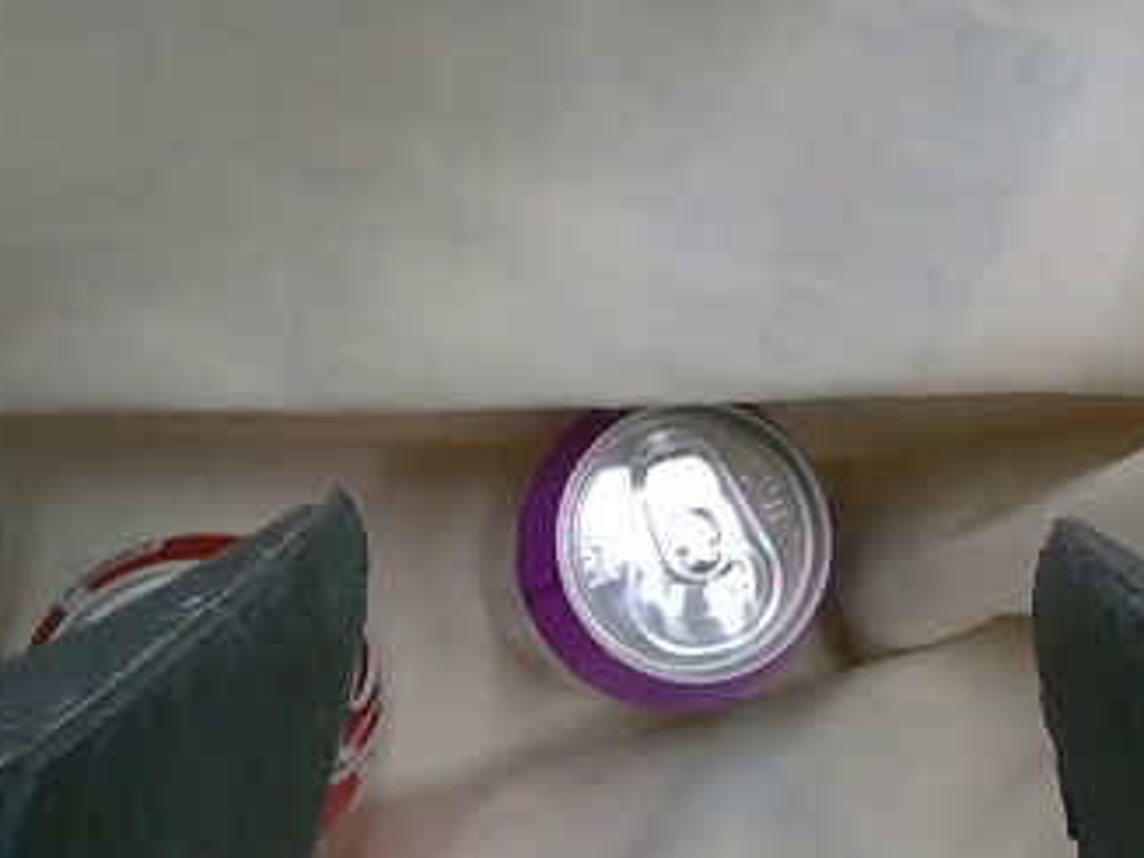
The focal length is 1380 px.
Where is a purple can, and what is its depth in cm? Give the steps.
Position in the image: (673, 537)
Edges: (514, 539), (827, 573)
Apparent size = √((827 − 514)² + (573 − 539)²) = 315 px
True size ≈ 6.2 cm
Depth = focal length × true size ÷ apparent size = 1380 × 6.2 ÷ 315 = 27.2 cm
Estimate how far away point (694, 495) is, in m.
0.265
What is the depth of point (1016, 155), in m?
0.201
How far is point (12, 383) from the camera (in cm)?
23.0
